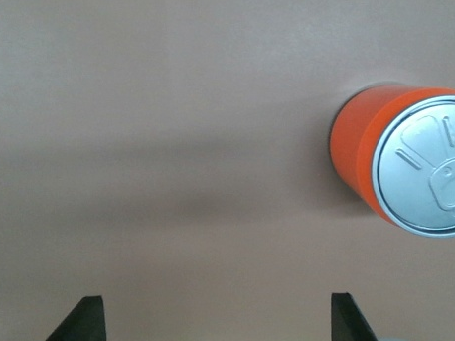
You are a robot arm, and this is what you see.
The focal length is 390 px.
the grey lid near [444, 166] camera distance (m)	0.431
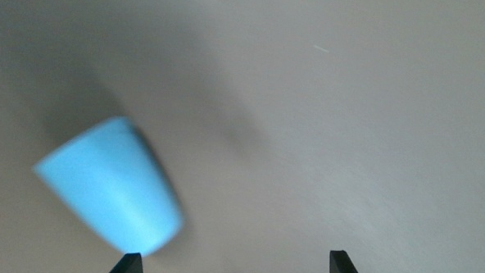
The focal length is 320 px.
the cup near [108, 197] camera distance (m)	0.249
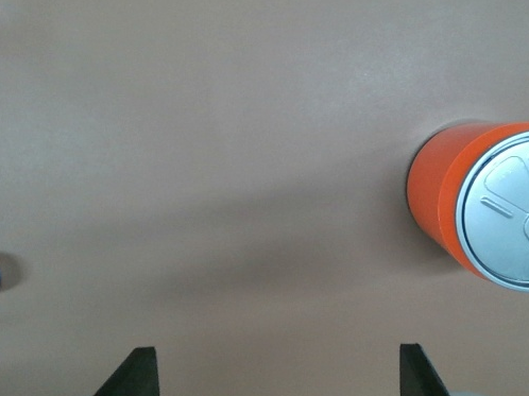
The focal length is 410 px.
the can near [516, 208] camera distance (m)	0.405
